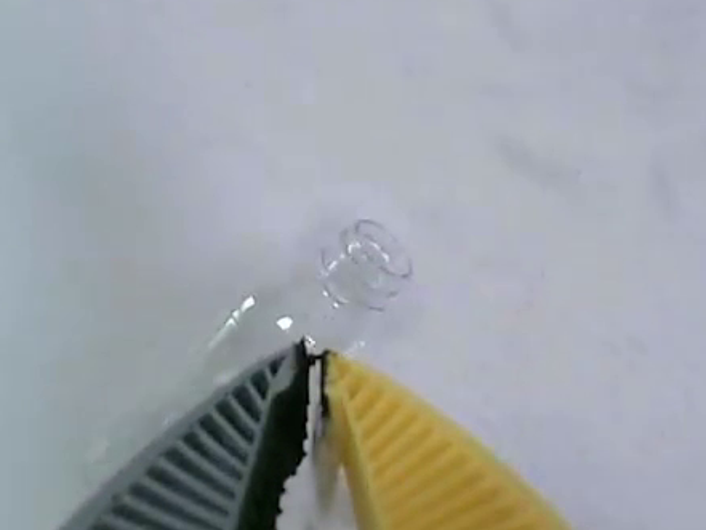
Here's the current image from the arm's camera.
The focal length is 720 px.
The surface at column 364, row 181 and the surface at column 676, row 197 are 7.6 centimeters apart.
For the surface at column 676, row 197 versus the surface at column 364, row 181, closer to the camera is the surface at column 676, row 197.
The distance from the camera to the surface at column 279, row 298 comes out to 21.0 centimeters.
In this photo, of the surface at column 420, row 95 and the surface at column 183, row 295, the more distant one is the surface at column 183, row 295.
Out of the surface at column 514, row 341 and the surface at column 178, row 474, closest to the camera is the surface at column 178, row 474.
A straight line from the surface at column 514, row 341 to the surface at column 178, row 474 would be 11.1 centimeters long.
